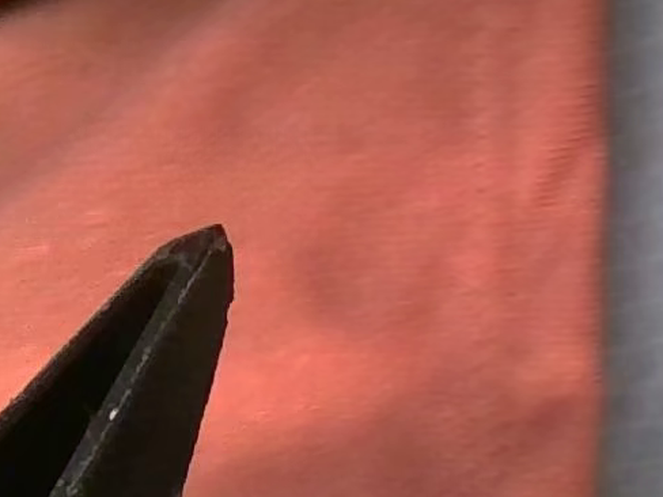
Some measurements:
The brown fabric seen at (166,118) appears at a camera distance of 17.7cm.
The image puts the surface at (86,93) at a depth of 18.7cm.
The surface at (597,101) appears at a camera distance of 15.1cm.
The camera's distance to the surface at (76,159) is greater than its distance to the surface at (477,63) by 2.6cm.
